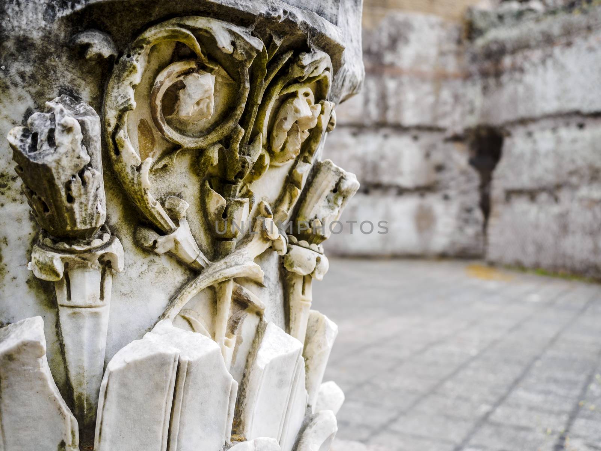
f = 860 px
| the stone carving seen at x=70, y=234 distance from viewpoint | 1.2 meters |
| depth to the spot at x=210, y=144 | 1.3 meters |
| the spot at x=58, y=9 distance from lens | 1.2 meters |
